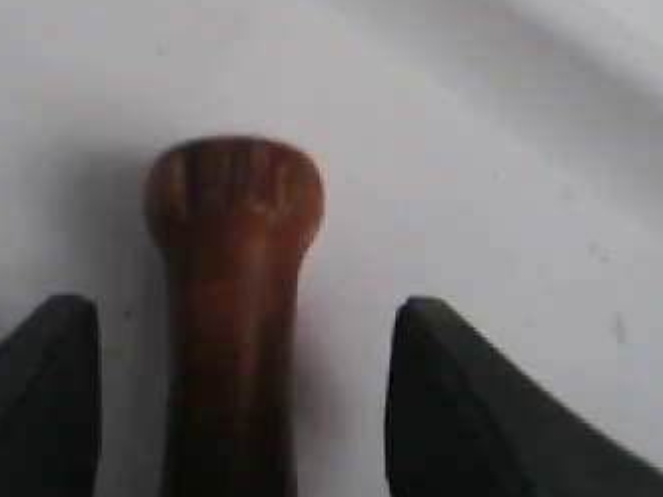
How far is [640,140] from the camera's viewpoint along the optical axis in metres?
0.149

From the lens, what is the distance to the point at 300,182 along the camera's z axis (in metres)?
0.126

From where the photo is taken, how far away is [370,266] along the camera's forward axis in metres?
0.142

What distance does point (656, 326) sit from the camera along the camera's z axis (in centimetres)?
14.5

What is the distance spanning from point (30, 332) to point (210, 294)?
0.95 inches

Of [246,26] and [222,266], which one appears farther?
[246,26]

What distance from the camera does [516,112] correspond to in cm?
14.8

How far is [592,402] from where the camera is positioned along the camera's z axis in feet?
0.466

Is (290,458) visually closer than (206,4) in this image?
Yes

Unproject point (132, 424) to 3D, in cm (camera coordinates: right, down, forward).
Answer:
(-2.7, 2.4, 13.4)

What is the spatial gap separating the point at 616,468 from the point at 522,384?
16 millimetres

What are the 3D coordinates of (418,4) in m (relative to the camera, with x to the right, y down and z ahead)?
(0.013, -0.037, 0.148)

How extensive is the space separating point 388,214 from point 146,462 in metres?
0.048

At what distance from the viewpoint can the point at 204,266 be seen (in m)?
0.120

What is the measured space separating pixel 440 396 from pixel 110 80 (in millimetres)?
71

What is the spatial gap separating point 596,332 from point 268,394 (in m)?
0.051

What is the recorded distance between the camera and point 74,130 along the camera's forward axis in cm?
14.0

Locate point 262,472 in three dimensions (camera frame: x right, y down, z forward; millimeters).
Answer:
(-8, 25, 115)

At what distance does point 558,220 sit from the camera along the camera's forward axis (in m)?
0.146

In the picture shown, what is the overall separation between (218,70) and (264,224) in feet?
0.109
